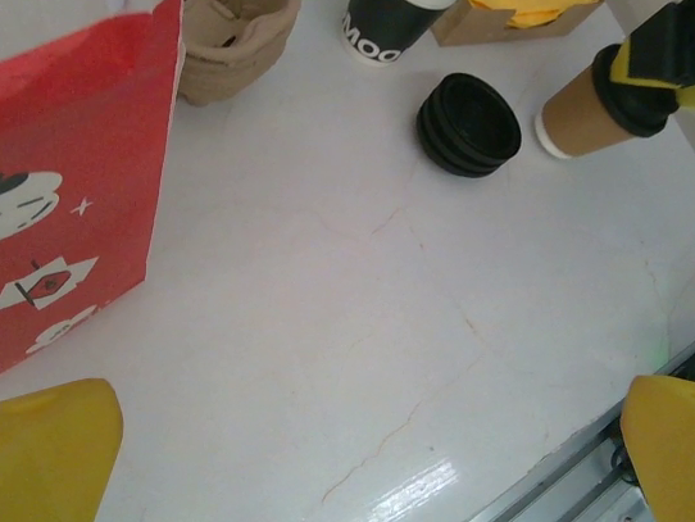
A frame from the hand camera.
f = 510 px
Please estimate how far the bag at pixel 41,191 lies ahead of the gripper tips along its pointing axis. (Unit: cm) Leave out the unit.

5.7

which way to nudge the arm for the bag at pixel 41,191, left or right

left

